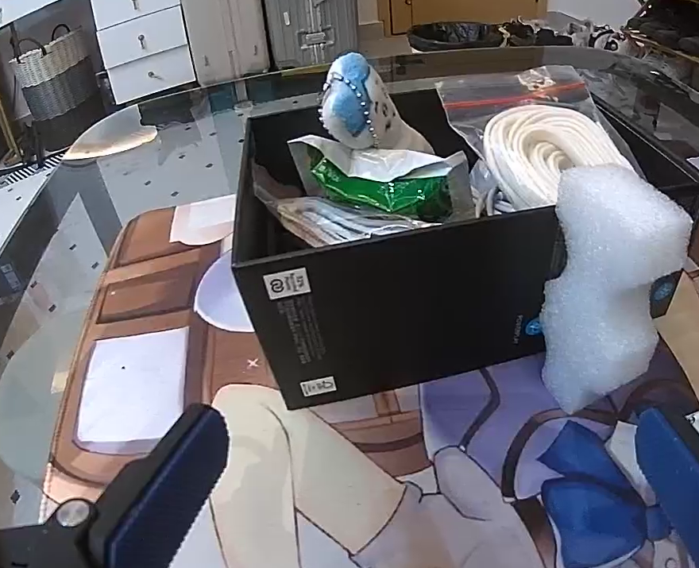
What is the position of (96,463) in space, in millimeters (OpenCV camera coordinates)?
(-109, 74, 176)

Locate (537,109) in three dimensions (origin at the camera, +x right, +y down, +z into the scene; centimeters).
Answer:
(8.3, -8.0, 20.0)

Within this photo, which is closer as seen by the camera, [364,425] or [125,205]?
[364,425]

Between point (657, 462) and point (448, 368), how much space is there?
4.02 inches

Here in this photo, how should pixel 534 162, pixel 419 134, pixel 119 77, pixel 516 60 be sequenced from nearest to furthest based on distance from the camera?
pixel 534 162 < pixel 419 134 < pixel 516 60 < pixel 119 77

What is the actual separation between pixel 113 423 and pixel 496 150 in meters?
0.201

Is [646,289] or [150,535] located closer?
[150,535]

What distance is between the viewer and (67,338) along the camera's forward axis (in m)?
0.237

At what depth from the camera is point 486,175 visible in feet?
0.616

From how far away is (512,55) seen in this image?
52.7 cm

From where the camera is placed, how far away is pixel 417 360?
178mm

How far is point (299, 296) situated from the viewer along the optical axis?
149mm

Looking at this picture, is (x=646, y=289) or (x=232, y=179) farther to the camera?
(x=232, y=179)

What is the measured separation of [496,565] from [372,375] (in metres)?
0.081

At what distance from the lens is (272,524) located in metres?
0.153

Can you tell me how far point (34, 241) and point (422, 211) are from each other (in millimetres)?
314

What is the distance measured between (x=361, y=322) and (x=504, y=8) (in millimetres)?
2594

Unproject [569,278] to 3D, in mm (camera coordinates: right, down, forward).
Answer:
(68, -1, 142)

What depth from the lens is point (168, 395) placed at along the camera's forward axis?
20.0 centimetres

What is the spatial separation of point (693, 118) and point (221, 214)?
0.422 meters

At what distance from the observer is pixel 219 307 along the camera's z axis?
0.780 feet

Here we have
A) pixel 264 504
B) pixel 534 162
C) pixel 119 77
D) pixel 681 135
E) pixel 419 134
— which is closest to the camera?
pixel 264 504

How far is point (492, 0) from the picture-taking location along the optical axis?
6.974 ft
